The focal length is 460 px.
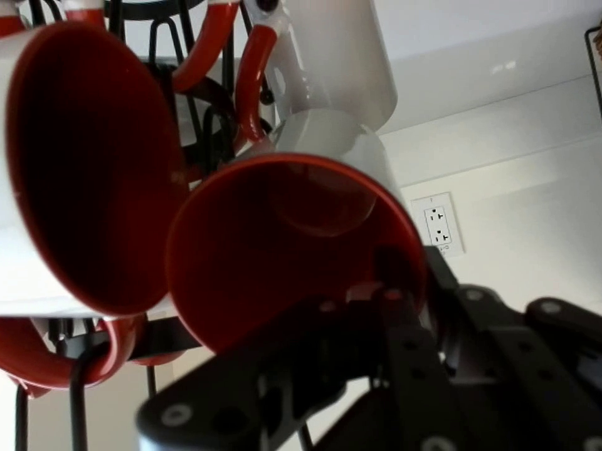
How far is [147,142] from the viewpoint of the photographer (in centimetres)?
16.1

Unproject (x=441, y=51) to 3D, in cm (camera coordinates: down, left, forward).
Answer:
(-22.7, -18.4, 59.3)

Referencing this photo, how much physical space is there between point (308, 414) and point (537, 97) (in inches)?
31.33

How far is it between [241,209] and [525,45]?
0.575m

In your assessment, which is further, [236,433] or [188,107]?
[188,107]

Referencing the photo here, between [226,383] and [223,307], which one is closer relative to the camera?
[226,383]

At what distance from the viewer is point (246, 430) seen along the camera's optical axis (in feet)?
0.280

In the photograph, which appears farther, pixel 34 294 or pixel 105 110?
pixel 105 110

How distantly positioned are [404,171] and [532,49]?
272mm

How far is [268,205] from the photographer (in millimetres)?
218

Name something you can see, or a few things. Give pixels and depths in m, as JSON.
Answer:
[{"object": "upper-tier mug", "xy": [288, 232], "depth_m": 0.221}]

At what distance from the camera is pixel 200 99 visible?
0.795 ft

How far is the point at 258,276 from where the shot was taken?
19.8 cm

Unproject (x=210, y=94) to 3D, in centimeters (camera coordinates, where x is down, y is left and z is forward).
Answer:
(-6.6, 4.5, 23.4)

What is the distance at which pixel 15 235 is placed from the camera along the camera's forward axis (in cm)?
11.5

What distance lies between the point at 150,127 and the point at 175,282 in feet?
0.176

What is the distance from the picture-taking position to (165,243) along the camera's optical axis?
15.9 centimetres

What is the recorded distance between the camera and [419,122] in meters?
0.801
